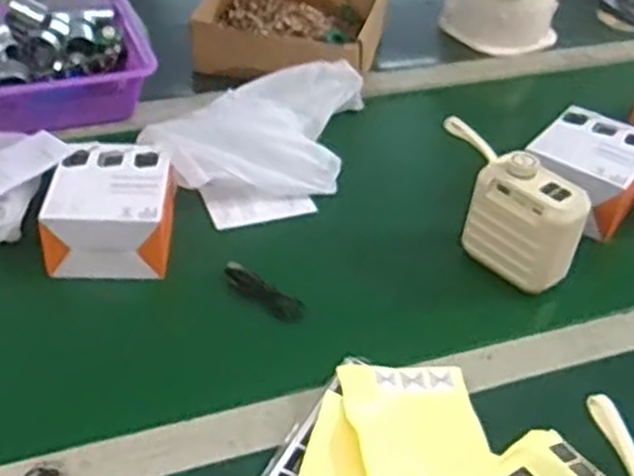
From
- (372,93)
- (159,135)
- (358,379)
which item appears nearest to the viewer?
(358,379)

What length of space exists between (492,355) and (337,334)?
0.455 ft

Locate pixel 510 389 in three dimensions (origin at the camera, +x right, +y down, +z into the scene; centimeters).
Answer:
(14.2, 11.2, 60.1)

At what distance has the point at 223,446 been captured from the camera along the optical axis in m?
0.544

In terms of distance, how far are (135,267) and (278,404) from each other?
18.2cm

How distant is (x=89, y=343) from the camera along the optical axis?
28.97 inches

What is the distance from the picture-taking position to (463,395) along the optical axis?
58.3cm

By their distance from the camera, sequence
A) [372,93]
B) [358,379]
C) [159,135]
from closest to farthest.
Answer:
[358,379]
[159,135]
[372,93]

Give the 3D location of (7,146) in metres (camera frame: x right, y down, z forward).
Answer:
(-0.287, -0.085, 0.733)

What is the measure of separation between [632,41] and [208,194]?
68.6 centimetres

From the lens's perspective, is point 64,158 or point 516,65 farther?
point 516,65

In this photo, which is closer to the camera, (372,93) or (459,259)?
(459,259)

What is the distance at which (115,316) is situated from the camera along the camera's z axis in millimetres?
738

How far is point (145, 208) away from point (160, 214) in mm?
15

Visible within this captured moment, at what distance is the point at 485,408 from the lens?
583mm

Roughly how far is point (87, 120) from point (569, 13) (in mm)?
728

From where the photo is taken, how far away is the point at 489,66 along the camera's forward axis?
40.33 inches

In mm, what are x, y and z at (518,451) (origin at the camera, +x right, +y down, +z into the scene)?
(136, 145, 553)

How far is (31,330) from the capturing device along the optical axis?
72.3 centimetres

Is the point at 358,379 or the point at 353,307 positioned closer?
the point at 358,379

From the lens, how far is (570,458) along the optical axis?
0.545 metres

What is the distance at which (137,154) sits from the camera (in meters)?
0.708

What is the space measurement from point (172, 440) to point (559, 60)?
29.03 inches
